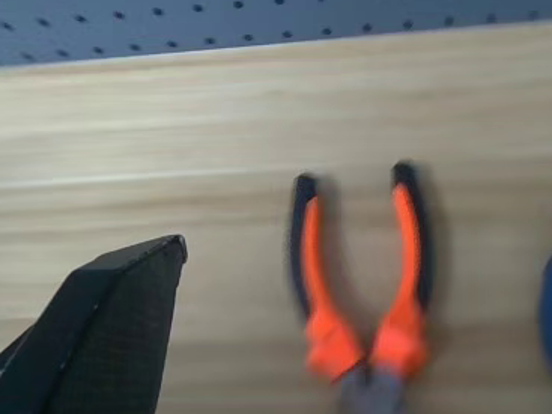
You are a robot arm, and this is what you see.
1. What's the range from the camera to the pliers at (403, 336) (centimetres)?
22.6 cm
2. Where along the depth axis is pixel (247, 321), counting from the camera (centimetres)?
25.8 cm
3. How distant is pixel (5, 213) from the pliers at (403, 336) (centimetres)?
21.3 cm
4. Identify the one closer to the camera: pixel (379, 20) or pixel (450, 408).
pixel (450, 408)
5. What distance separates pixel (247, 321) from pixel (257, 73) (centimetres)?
15.0 cm
